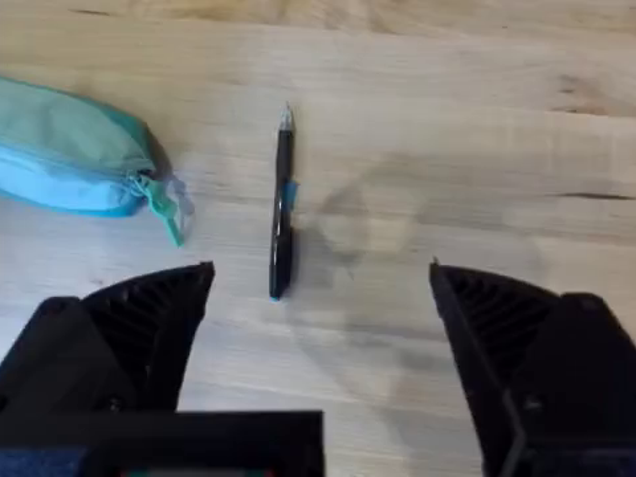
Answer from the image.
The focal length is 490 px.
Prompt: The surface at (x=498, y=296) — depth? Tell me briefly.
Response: Looks like 6.0 in.

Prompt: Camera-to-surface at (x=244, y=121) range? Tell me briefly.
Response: Depth: 14.6 in.

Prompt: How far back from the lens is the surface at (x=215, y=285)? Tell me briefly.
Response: About 15.1 in from the camera.

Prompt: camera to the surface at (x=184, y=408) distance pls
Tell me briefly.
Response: Approximately 15.5 in.

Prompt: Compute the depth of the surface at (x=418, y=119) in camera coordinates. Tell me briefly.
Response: It's roughly 14.2 in from the lens.

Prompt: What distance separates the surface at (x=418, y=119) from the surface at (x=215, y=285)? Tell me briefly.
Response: ~7.9 in

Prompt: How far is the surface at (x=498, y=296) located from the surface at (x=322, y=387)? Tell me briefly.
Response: Straight line: 10.1 in.

